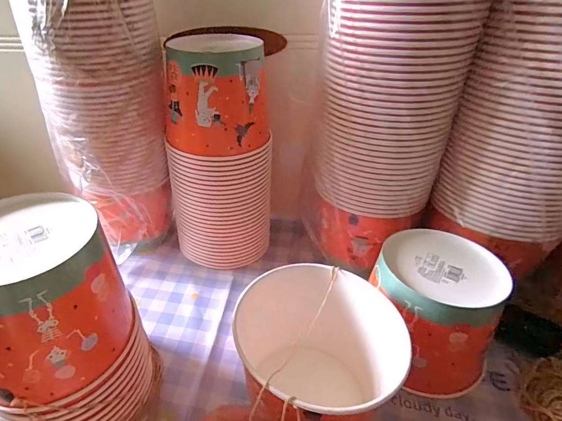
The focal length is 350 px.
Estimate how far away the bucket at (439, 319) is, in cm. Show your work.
Endpoints: (440, 230), (440, 398)
Real size ≈ 20.2 cm
Apparent size = 398 − 230 = 168 px
Depth = focal length × real size ÷ apparent size = 350 × 20.2 ÷ 168 = 42.1 cm
